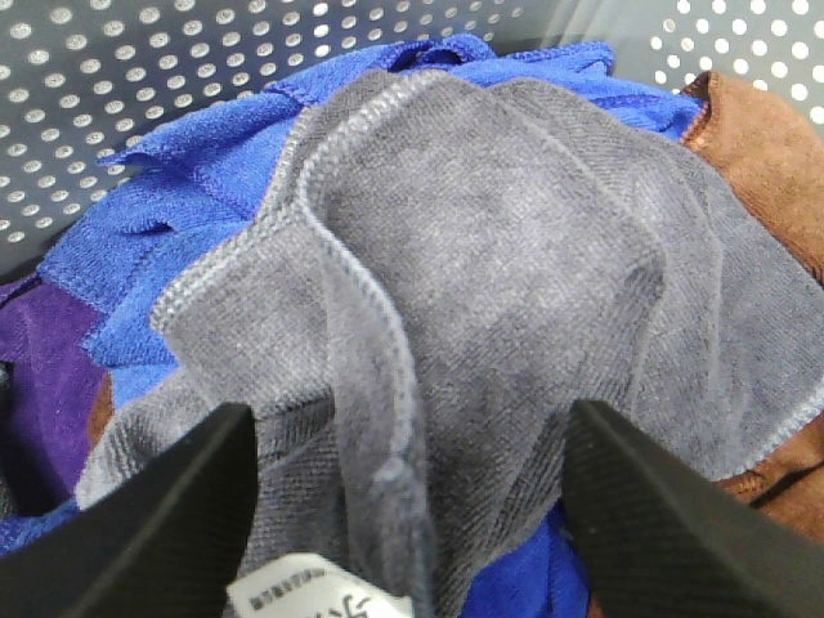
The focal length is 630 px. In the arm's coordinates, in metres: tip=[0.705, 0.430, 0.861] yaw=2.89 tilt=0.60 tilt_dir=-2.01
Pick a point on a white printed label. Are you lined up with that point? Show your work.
White printed label: pixel (310, 594)
Spot straight below the gripper: (409, 447)
Error right in the image ≈ -0.018 m
Error up in the image ≈ -0.023 m
Image right, in the arm's axes = (cos(yaw), sin(yaw)) = (cos(2.89), sin(2.89)) = (-0.969, 0.249)
Image up, in the arm's axes = (-sin(yaw), cos(yaw)) = (-0.249, -0.969)
Move = error right · image right + error up · image up = -0.018 · (-0.969, 0.249) + (-0.023) · (-0.249, -0.969) = (0.023, 0.018) m
Goal = tip + move = (0.705, 0.430) + (0.023, 0.018) = (0.728, 0.448) m
Distance to move = √(0.023² + 0.018²) = 0.029 m
Lined up (within 0.02 m)? 0.029 ≥ 0.02, so no
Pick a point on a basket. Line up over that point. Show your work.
Basket: pixel (130, 77)
Spot straight below the gripper: (409, 447)
Error right in the image ≈ -0.077 m
Error up in the image ≈ 0.105 m
Image right, in the arm's axes = (cos(yaw), sin(yaw)) = (cos(2.89), sin(2.89)) = (-0.969, 0.249)
Image up, in the arm's axes = (-sin(yaw), cos(yaw)) = (-0.249, -0.969)
Move = error right · image right + error up · image up = -0.077 · (-0.969, 0.249) + 0.105 · (-0.249, -0.969) = (0.048, -0.121) m
Goal = tip + move = (0.705, 0.430) + (0.048, -0.121) = (0.753, 0.309) m
Distance to move = √(0.048² + (-0.121)²) = 0.130 m
Lined up before moving (within 0.02 m)? 0.130 ≥ 0.02, so no
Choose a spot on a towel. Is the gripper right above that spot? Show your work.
Towel: pixel (515, 258)
Spot straight below the gripper: (409, 447)
Error right in the image ≈ 0.026 m
Error up in the image ≈ 0.042 m
Image right, in the arm's axes = (cos(yaw), sin(yaw)) = (cos(2.89), sin(2.89)) = (-0.969, 0.249)
Image up, in the arm's axes = (-sin(yaw), cos(yaw)) = (-0.249, -0.969)
Move = error right · image right + error up · image up = 0.026 · (-0.969, 0.249) + 0.042 · (-0.249, -0.969) = (-0.036, -0.034) m
Goal = tip + move = (0.705, 0.430) + (-0.036, -0.034) = (0.669, 0.396) m
Distance to move = √((-0.036)² + (-0.034)²) = 0.050 m
Lined up (within 0.02 m)? 0.050 ≥ 0.02, so no
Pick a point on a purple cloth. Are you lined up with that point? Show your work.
Purple cloth: pixel (39, 374)
Spot straight below the gripper: (409, 447)
Error right in the image ≈ -0.111 m
Error up in the image ≈ 0.020 m
Image right, in the arm's axes = (cos(yaw), sin(yaw)) = (cos(2.89), sin(2.89)) = (-0.969, 0.249)
Image up, in the arm's axes = (-sin(yaw), cos(yaw)) = (-0.249, -0.969)
Move = error right · image right + error up · image up = -0.111 · (-0.969, 0.249) + 0.020 · (-0.249, -0.969) = (0.103, -0.047) m
Goal = tip + move = (0.705, 0.430) + (0.103, -0.047) = (0.808, 0.383) m
Distance to move = √(0.103² + (-0.047)²) = 0.113 m
Lined up (within 0.02 m)? 0.113 ≥ 0.02, so no
